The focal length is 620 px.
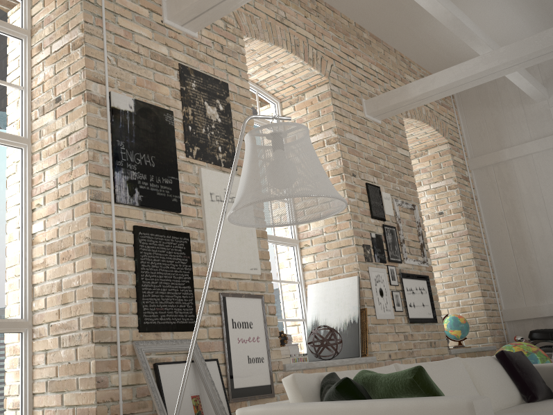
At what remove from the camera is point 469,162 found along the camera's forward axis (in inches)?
381

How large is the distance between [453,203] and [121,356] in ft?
21.2

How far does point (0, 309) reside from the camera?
380 cm

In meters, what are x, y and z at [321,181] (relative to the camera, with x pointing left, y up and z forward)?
(-0.16, 0.09, 2.22)

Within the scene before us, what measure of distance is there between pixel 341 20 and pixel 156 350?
494 cm

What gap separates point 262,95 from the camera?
271 inches

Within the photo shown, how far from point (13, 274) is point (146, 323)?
96 cm

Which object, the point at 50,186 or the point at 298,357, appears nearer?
the point at 50,186

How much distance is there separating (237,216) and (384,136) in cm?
534

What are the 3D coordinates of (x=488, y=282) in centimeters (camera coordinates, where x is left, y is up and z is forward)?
(-290, -102, 902)

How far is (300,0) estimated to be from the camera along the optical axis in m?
6.65

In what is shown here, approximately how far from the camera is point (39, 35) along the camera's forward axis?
14.3 feet

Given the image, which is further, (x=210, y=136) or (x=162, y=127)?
(x=210, y=136)

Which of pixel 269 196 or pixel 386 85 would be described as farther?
pixel 386 85

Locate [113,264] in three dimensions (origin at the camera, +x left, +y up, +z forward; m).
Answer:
(1.00, -0.35, 3.75)

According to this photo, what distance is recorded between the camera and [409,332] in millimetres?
6736

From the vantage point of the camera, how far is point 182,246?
167 inches

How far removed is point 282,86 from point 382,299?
98.0 inches

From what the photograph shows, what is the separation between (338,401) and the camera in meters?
2.60

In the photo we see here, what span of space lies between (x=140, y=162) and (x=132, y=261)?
2.26ft

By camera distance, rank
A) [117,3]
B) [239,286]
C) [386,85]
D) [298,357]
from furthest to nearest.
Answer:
[386,85]
[298,357]
[239,286]
[117,3]

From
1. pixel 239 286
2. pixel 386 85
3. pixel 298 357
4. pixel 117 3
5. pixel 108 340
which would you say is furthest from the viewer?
pixel 386 85

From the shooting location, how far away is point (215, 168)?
15.7ft
